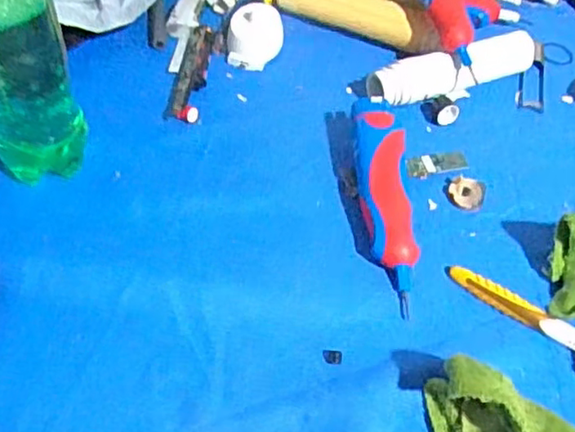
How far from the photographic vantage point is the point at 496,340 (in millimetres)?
377

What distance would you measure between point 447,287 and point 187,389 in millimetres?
170

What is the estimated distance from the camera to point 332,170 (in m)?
0.457

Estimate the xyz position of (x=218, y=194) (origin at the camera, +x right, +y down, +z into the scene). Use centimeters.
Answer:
(-4.8, -1.5, 44.4)

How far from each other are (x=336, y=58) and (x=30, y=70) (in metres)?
0.255

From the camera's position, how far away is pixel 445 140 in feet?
1.584

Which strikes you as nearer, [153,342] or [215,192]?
[153,342]

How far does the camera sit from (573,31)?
575mm

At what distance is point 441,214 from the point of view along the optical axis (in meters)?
0.433

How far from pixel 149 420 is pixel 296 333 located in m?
0.096

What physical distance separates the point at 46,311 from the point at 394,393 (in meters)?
0.208

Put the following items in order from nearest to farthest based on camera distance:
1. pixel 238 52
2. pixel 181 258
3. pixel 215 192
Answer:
pixel 181 258 < pixel 215 192 < pixel 238 52

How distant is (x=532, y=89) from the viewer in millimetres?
521

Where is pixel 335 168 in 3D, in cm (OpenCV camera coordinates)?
(3.5, -3.5, 45.9)

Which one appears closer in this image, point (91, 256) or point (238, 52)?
point (91, 256)

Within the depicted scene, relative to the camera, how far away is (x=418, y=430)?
0.342m

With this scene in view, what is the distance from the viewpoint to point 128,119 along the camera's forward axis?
1.573ft

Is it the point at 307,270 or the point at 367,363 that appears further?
the point at 307,270

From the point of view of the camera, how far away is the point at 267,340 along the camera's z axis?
1.223 ft

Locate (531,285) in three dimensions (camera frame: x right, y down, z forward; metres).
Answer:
(0.155, 0.044, 0.403)

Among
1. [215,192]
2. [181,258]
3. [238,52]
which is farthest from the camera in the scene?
[238,52]

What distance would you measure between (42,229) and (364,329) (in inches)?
8.48

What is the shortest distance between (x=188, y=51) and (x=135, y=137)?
98 mm
